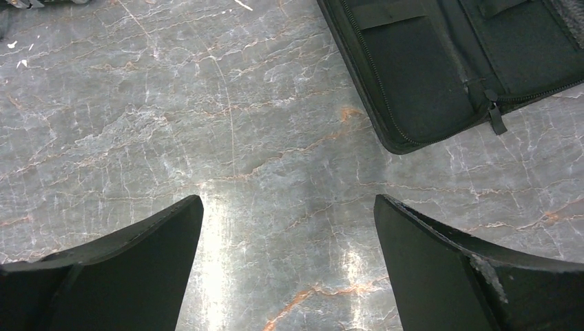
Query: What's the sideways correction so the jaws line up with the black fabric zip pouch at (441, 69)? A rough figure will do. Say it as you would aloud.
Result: right by twelve centimetres
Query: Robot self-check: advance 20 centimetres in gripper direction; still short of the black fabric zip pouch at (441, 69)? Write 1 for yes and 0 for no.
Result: 0
